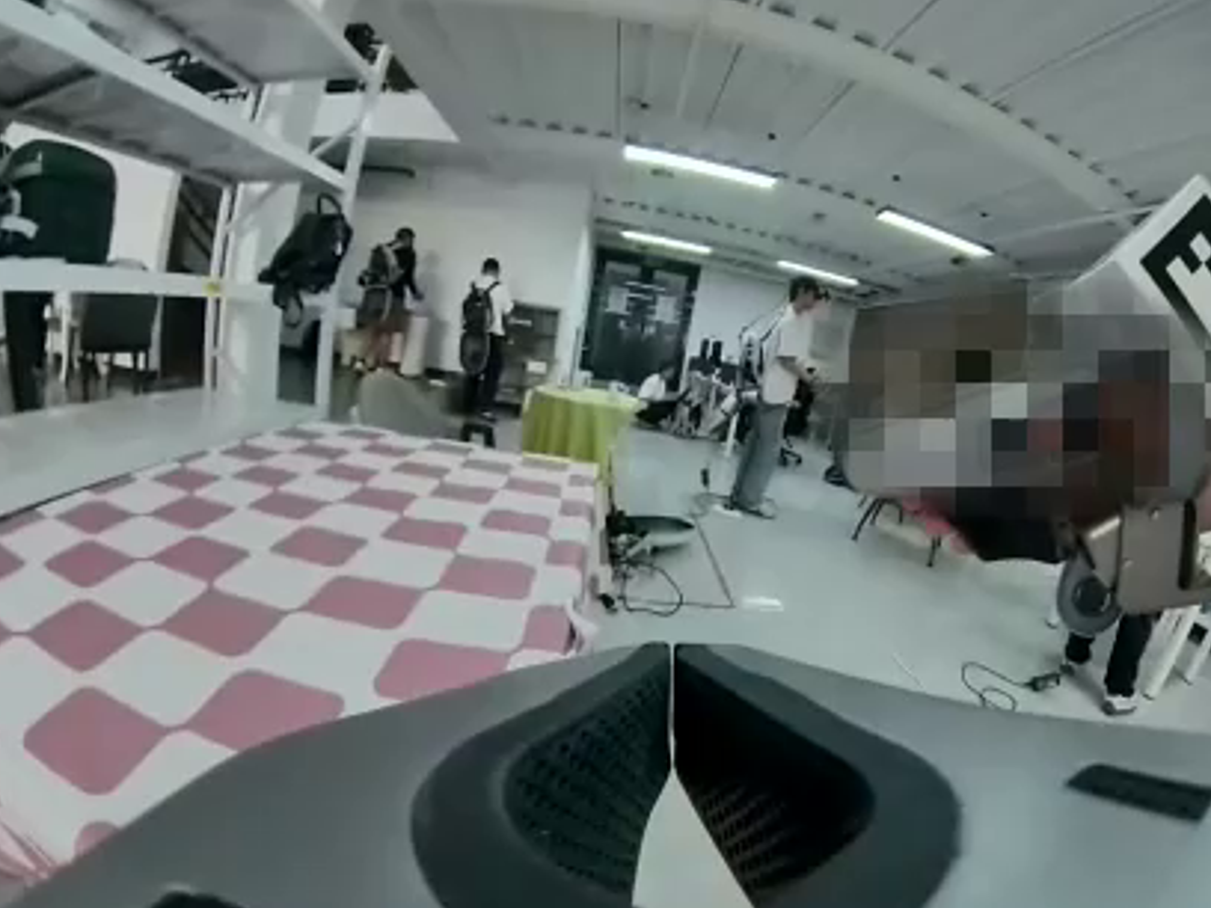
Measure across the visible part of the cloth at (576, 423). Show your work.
Actual span ≈ 49.4 cm
Endpoints: (525, 410), (620, 434)
Span in pixels = √((620 - 525)² + (434 - 410)²) = 98 px
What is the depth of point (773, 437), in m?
3.102
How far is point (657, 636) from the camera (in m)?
1.561
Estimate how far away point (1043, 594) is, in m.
2.316
